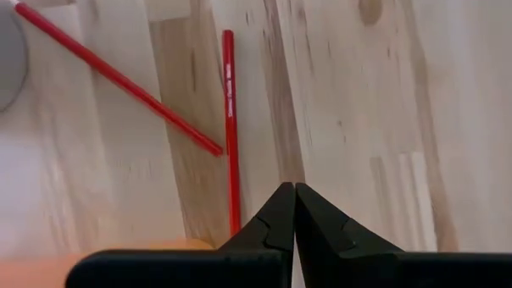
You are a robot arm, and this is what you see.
Operator: what correction lines the end effector up with the red pencil at pixel (27,12)? horizontal and vertical
Use a full sentence.
Robot: To line the gripper up with the red pencil at pixel (27,12), it should move 17.0 cm left and 7.8 cm up.
Operator: Quick check: fingertips to the red pencil at pixel (27,12), along the approach axis, how far? Use a full sentence.
Robot: In the pointing direction, the distance still to close between the jaws and the red pencil at pixel (27,12) is 9.9 cm.
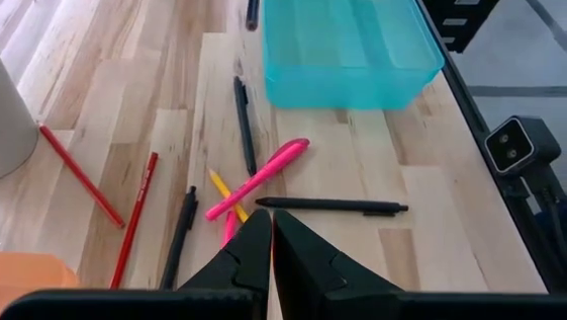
Operator: Quick check: fingertips to the pink pen at pixel (289,151), along the approach axis, how far? Use a full sentence.
Robot: In the pointing direction, the distance still to close between the jaws and the pink pen at pixel (289,151) is 22.6 cm.
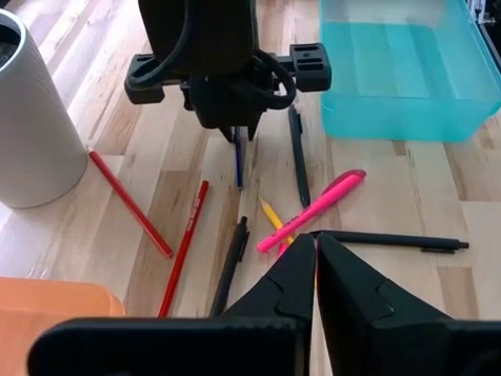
Operator: Quick check: fingertips to the pink pen at pixel (343,184), along the approach axis, how far? Use a full sentence.
Robot: In the pointing direction, the distance still to close between the jaws and the pink pen at pixel (343,184) is 22.3 cm.
